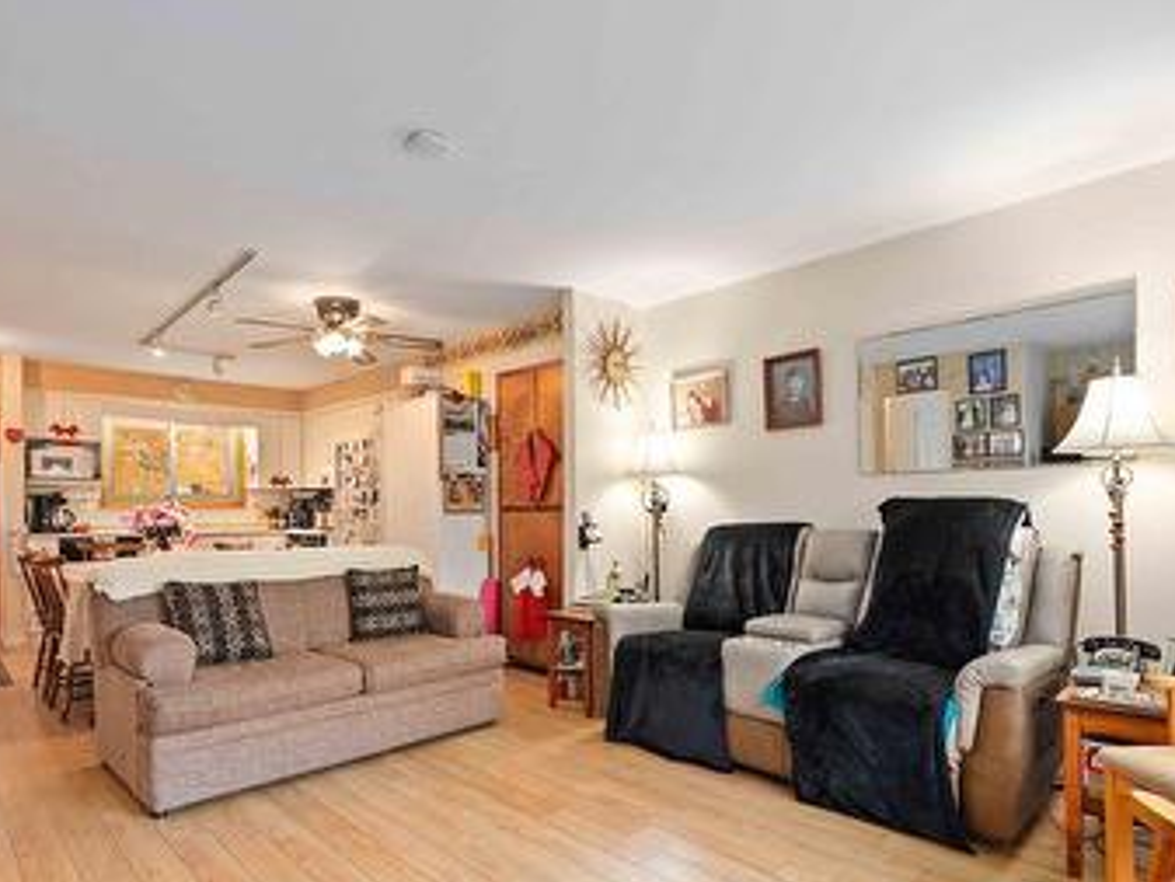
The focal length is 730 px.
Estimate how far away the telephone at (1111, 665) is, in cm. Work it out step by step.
Edges: (1075, 664), (1161, 664)
Actual size across the line of sight ≈ 29.8 cm
Size in pixels = 1161 − 1075 = 86 px
Distance = focal length × actual size ÷ size in pixels = 730 × 29.8 ÷ 86 = 253.0 cm
